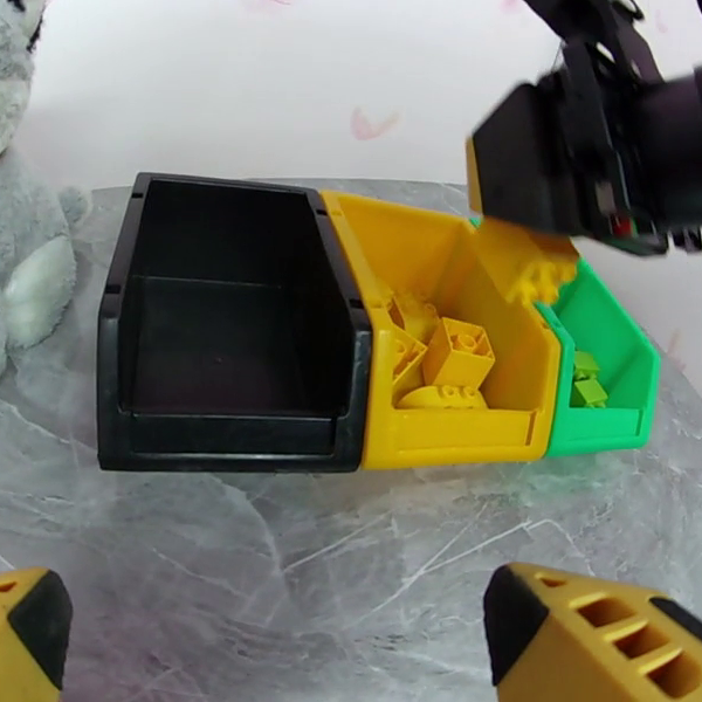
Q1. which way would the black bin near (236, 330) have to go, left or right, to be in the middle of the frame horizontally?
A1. right

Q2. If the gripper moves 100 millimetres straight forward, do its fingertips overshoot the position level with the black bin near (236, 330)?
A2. No.

